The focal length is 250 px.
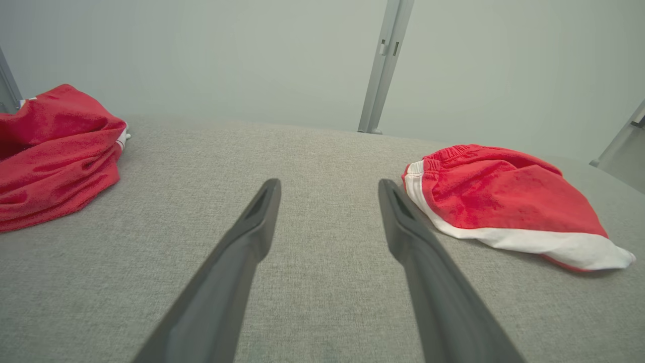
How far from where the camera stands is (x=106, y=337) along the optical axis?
0.484 ft

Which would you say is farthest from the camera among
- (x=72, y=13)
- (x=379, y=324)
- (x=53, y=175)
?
(x=72, y=13)

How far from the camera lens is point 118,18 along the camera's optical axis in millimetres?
572

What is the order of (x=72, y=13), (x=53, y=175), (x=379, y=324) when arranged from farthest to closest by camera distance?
(x=72, y=13), (x=53, y=175), (x=379, y=324)

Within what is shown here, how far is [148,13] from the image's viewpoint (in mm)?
573

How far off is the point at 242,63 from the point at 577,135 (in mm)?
1194

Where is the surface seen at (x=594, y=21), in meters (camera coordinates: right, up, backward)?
(0.791, 0.441, -0.664)

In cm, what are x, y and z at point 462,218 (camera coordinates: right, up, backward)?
(14.9, -4.8, -26.1)

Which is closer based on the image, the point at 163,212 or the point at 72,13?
the point at 163,212

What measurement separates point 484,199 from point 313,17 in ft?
1.917

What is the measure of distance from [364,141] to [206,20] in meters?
0.511

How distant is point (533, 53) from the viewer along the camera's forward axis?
709 millimetres

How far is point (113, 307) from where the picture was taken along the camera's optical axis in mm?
161

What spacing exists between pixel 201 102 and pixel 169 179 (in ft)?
1.697

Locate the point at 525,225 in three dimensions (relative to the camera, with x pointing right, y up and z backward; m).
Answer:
(0.204, -0.053, -0.243)

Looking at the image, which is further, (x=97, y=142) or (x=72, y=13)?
(x=72, y=13)

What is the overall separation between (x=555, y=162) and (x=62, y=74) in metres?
1.209

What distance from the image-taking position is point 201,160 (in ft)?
1.004

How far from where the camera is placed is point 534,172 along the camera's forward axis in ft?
0.880

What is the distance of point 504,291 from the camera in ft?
0.693

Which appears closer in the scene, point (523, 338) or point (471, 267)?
point (523, 338)

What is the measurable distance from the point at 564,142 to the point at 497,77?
443 mm

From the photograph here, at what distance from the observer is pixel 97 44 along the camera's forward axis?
59.6 centimetres
